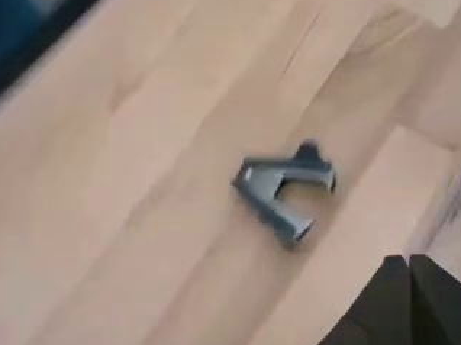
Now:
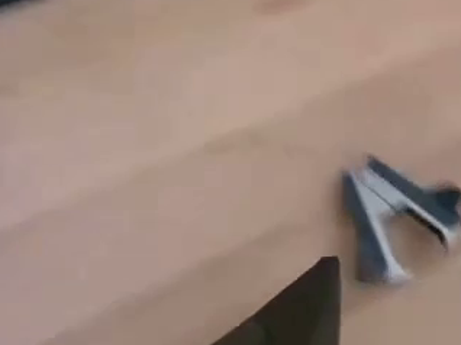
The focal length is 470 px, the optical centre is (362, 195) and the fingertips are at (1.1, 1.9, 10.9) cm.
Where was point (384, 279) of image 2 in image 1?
[298, 236]
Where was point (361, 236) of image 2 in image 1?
[267, 217]
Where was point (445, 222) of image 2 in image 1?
[319, 170]
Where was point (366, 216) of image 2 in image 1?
[263, 204]
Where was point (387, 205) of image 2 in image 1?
[275, 185]
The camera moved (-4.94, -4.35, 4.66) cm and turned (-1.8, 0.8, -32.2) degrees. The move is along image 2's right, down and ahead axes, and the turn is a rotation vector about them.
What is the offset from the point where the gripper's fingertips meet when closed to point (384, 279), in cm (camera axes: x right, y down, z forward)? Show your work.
In image 1: (298, 236)
Lens distortion: small
With the camera's turn undone = (298, 236) rotated by (1.8, -0.8, 32.2) degrees = (284, 180)
Parallax in x = 284 - 384 = -100 px
Pixels from centre = 284 - 362 = -78 px
Depth = (focal length × move right - pixels from centre × move ahead) / parallax = (470 × (-4.94) - (-78) × 4.66) / (-100) = (-2321.8 - (-363.48)) / (-100) = -1958.32 / (-100) = 19.6 cm
Right of the camera = (x - centre x) × depth / focal length = (384 - 362) × 19.6 / 470 = 0.9 cm
Down from the camera = (y - centre y) × depth / focal length = (279 - 195) × 19.6 / 470 = 3.5 cm
Offset = (right, down, depth) - fingertips = (0.9, 3.5, 19.6) - (1.1, 1.9, 10.9) = (-0.2, 1.6, 8.7) cm
Between the fingers? no
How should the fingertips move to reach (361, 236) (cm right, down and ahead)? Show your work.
In image 1: (267, 217)
Lens distortion: small
With the camera's turn undone = (267, 217) rotated by (1.8, -0.8, 32.2) degrees = (267, 147)
Parallax in x = 267 - 361 = -94 px
Pixels from centre = 267 - 362 = -95 px
Depth = (focal length × move right - pixels from centre × move ahead) / parallax = (470 × (-4.94) - (-95) × 4.66) / (-94) = (-2321.8 - (-442.7)) / (-94) = -1879.1 / (-94) = 20.0 cm
Right of the camera = (x - centre x) × depth / focal length = (361 - 362) × 20.0 / 470 = 0.0 cm
Down from the camera = (y - centre y) × depth / focal length = (236 - 195) × 20.0 / 470 = 1.7 cm
Offset = (right, down, depth) - fingertips = (0.0, 1.7, 20.0) - (1.1, 1.9, 10.9) = (-1.1, -0.2, 9.1) cm
Between the fingers? no
